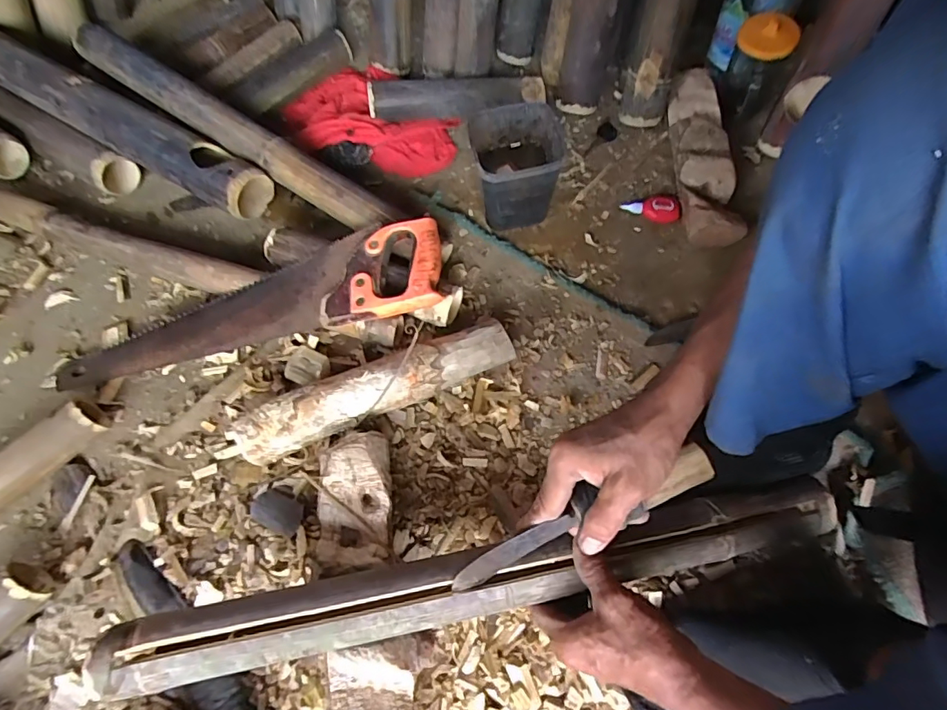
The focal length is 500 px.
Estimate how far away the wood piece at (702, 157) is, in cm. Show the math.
Opposite edges: (684, 72), (720, 247)
Actual size ≈ 26.1 cm
Size in the image = √((720 - 684)² + (247 - 72)²) = 179 px
Depth = focal length · actual size / size in the image = 500 · 26.1 / 179 = 72.9 cm
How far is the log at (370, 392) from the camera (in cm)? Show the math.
Opposite edges: (236, 445), (508, 334)
Actual size ≈ 34.0 cm
Size in the image = √((508 - 236)² + (445 - 334)²) = 294 px
Depth = focal length · actual size / size in the image = 500 · 34.0 / 294 = 57.8 cm
